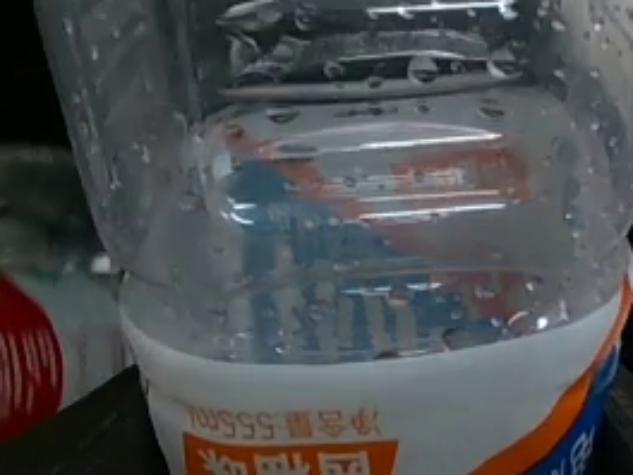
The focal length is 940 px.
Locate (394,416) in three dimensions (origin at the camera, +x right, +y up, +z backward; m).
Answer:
(0.008, -0.018, -0.095)

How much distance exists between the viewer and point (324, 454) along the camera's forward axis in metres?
0.098

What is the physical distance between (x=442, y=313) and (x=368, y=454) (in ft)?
0.056

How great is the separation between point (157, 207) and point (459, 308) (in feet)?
0.105

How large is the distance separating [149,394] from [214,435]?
10mm

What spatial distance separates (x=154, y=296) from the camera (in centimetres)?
9.8

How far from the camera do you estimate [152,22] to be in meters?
0.093

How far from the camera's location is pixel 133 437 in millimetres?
113

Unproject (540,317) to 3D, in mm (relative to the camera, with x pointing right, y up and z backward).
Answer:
(23, -8, -95)

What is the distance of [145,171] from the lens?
0.317ft

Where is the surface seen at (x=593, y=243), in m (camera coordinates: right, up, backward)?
(0.029, -0.001, -0.097)

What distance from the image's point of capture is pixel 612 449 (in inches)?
4.24

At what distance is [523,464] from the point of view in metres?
0.101

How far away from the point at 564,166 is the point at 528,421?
0.089 ft

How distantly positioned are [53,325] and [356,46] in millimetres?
202

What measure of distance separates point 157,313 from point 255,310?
0.011m

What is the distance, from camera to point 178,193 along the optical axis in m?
0.096

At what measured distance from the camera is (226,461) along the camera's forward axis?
101 mm
